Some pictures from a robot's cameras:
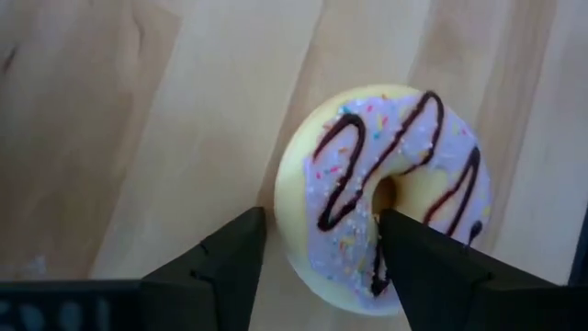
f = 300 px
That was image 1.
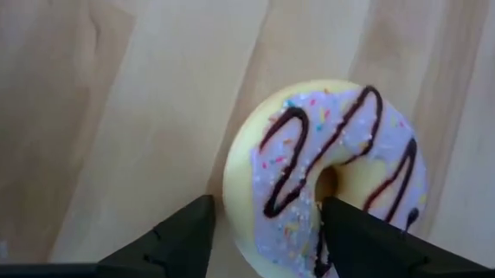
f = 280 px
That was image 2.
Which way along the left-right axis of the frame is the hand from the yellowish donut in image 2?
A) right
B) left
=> B
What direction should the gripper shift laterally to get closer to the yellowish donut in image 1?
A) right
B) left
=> A
